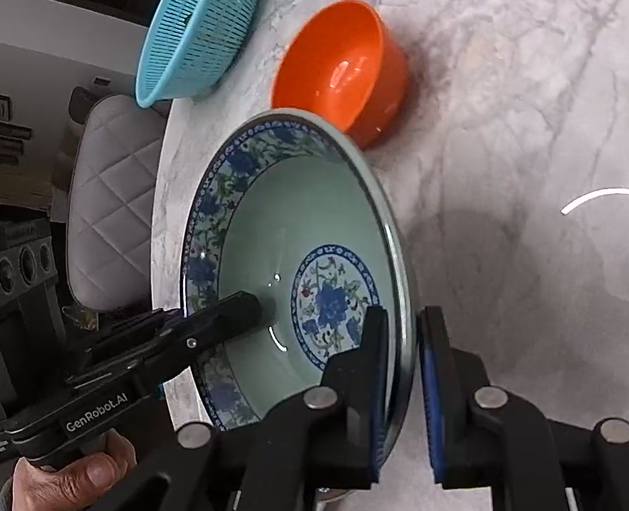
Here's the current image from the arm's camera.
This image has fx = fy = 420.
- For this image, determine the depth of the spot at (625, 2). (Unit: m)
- Roughly 0.137 m from the viewpoint.
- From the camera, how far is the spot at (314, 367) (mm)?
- Looks like 184 mm.
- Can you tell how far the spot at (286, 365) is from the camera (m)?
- 0.195 m or so.
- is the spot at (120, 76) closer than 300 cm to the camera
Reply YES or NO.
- YES
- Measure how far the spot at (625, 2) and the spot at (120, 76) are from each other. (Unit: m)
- Best guess: 2.180 m.
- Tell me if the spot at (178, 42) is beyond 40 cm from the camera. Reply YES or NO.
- YES
